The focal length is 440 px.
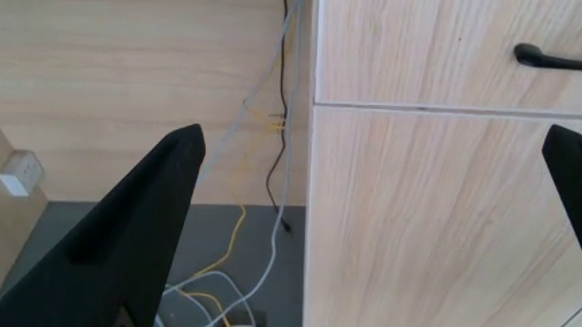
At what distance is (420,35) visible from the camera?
1.066 ft

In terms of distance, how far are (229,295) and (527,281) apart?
0.740 meters

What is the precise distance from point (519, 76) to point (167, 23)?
0.730 meters

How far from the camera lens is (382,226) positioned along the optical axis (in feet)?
1.685

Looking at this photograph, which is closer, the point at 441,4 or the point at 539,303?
the point at 441,4

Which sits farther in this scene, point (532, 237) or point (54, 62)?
point (54, 62)

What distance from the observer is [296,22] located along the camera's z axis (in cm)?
87.4

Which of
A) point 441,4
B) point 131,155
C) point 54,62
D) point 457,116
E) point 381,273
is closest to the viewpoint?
point 441,4

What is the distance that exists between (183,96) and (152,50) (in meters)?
0.122

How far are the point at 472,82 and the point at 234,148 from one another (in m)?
0.841

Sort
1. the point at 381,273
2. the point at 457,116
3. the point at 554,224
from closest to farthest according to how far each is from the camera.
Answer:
the point at 457,116 → the point at 554,224 → the point at 381,273

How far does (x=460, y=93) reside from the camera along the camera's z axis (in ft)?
1.186

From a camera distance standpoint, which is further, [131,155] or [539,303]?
[131,155]

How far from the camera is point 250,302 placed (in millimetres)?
1132

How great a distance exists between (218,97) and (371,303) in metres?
0.578

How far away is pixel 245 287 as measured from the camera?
45.48 inches

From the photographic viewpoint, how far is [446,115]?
14.99 inches

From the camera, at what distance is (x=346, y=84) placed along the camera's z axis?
36.4 cm

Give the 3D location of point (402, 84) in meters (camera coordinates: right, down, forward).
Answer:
(0.092, -0.063, 0.360)

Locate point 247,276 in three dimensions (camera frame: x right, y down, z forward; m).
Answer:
(-0.100, 0.286, 1.170)

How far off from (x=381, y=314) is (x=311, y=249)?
218 mm

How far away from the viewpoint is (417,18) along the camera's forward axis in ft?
1.033

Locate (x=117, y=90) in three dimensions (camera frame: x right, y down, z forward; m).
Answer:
(-0.369, -0.156, 1.046)
